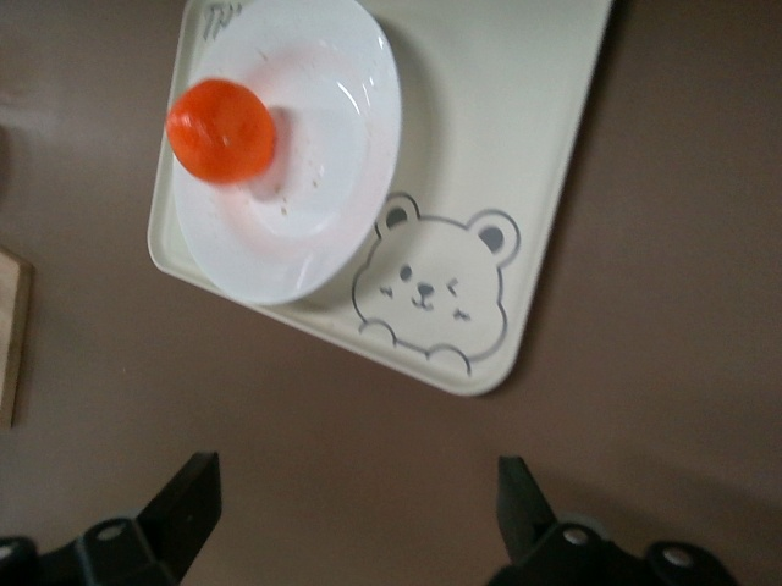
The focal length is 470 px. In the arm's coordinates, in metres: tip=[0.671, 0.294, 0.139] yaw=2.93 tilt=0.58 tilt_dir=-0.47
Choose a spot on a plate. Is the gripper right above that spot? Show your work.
Plate: pixel (270, 237)
Spot straight below the gripper: (500, 398)
Gap right in the image ~ -0.191 m
Gap up in the image ~ 0.113 m
Image right, in the arm's axes = (cos(yaw), sin(yaw)) = (cos(2.93), sin(2.93)) = (-0.978, 0.210)
Image up, in the arm's axes = (-sin(yaw), cos(yaw)) = (-0.210, -0.978)
Move = gap right * image right + gap up * image up = -0.191 * (-0.978, 0.210) + 0.113 * (-0.210, -0.978) = (0.163, -0.151) m
Goal = tip + move = (0.671, 0.294) + (0.163, -0.151) = (0.834, 0.143) m
Distance to move = sqrt(0.163**2 + (-0.151)**2) = 0.222 m
Lined up (within 0.02 m)? 0.222 >= 0.02, so no
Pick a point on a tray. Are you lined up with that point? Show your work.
Tray: pixel (430, 299)
Spot straight below the gripper: (500, 398)
Gap right in the image ~ -0.045 m
Gap up in the image ~ 0.060 m
Image right, in the arm's axes = (cos(yaw), sin(yaw)) = (cos(2.93), sin(2.93)) = (-0.978, 0.210)
Image up, in the arm's axes = (-sin(yaw), cos(yaw)) = (-0.210, -0.978)
Move = gap right * image right + gap up * image up = -0.045 * (-0.978, 0.210) + 0.060 * (-0.210, -0.978) = (0.031, -0.068) m
Goal = tip + move = (0.671, 0.294) + (0.031, -0.068) = (0.702, 0.226) m
Distance to move = sqrt(0.031**2 + (-0.068)**2) = 0.075 m
Lined up (within 0.02 m)? 0.075 >= 0.02, so no
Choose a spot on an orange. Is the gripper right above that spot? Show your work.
Orange: pixel (218, 122)
Spot straight below the gripper: (500, 398)
Gap right in the image ~ -0.178 m
Gap up in the image ~ 0.186 m
Image right, in the arm's axes = (cos(yaw), sin(yaw)) = (cos(2.93), sin(2.93)) = (-0.978, 0.210)
Image up, in the arm's axes = (-sin(yaw), cos(yaw)) = (-0.210, -0.978)
Move = gap right * image right + gap up * image up = -0.178 * (-0.978, 0.210) + 0.186 * (-0.210, -0.978) = (0.135, -0.219) m
Goal = tip + move = (0.671, 0.294) + (0.135, -0.219) = (0.806, 0.075) m
Distance to move = sqrt(0.135**2 + (-0.219)**2) = 0.257 m
Lined up (within 0.02 m)? 0.257 >= 0.02, so no
